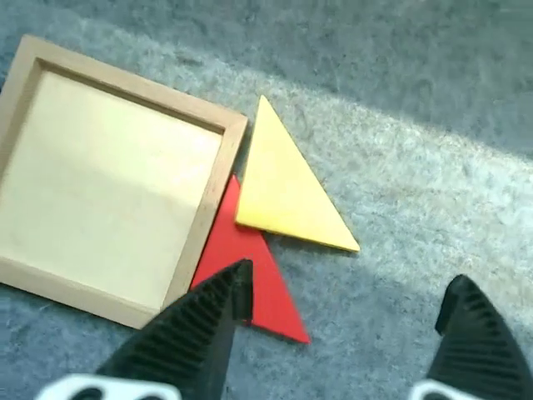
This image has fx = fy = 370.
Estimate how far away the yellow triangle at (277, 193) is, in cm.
19.5
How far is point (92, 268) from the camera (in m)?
0.19
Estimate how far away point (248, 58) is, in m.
0.21
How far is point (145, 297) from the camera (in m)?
0.19
